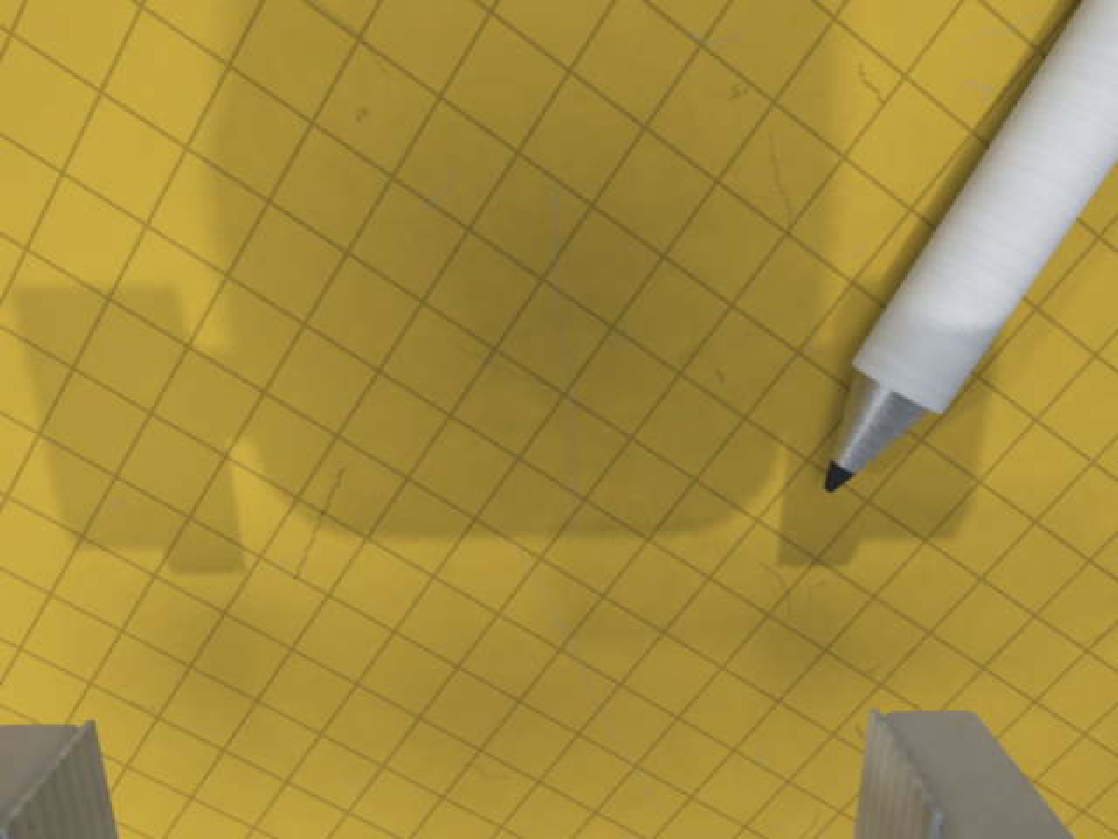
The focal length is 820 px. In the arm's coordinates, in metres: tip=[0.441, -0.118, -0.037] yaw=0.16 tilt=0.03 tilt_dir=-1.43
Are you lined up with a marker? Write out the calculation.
Marker: pixel (989, 243)
Spot straight below the gripper: (507, 576)
Gap right in the image ~ 0.062 m
Gap up in the image ~ 0.054 m
Image right, in the arm's axes = (cos(yaw), sin(yaw)) = (cos(0.16), sin(0.16)) = (0.987, 0.159)
Image up, in the arm's axes = (-sin(yaw), cos(yaw)) = (-0.159, 0.987)
Move = gap right * image right + gap up * image up = 0.062 * (0.987, 0.159) + 0.054 * (-0.159, 0.987) = (0.053, 0.063) m
Target = tip + move = (0.441, -0.118) + (0.053, 0.063) = (0.494, -0.055) m
Distance to move = sqrt(0.053**2 + 0.063**2) = 0.082 m
Lined up (within 0.02 m)? 0.082 >= 0.02, so no
